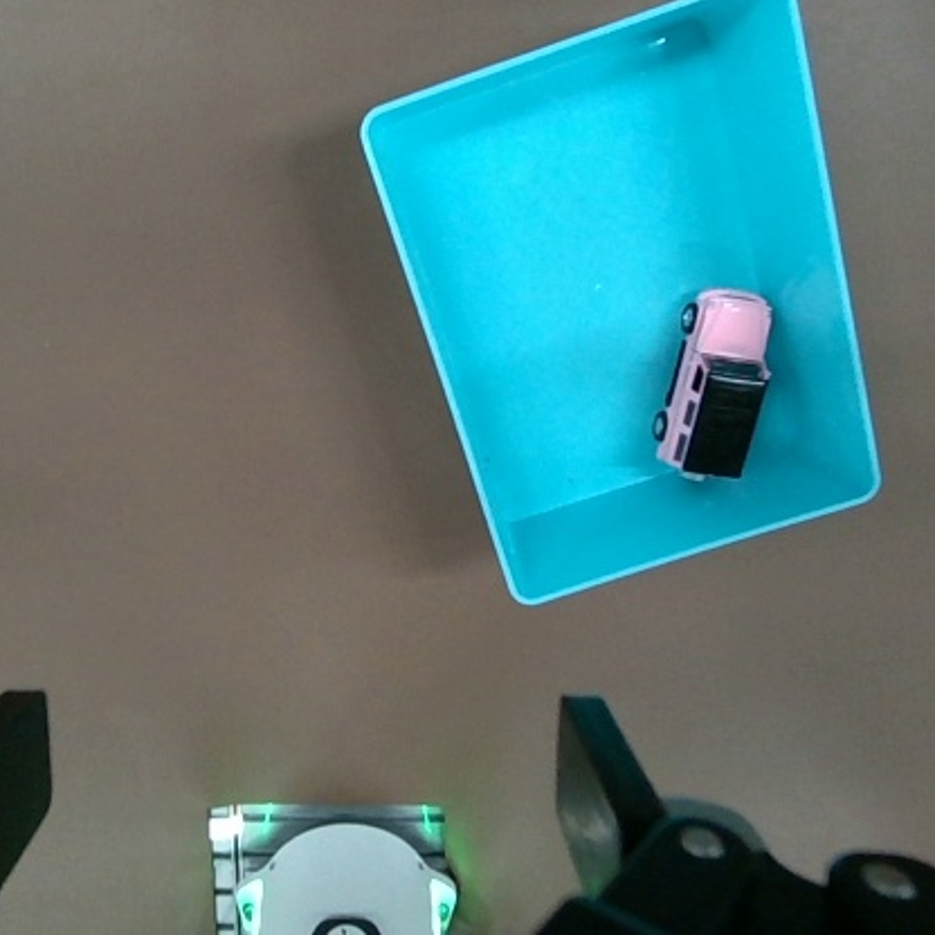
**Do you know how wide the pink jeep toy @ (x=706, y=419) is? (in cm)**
Just about 5.7 cm.

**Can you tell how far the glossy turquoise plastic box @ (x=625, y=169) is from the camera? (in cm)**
Approximately 57.8 cm.

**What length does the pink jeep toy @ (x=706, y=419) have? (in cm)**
Maybe 12.8 cm.

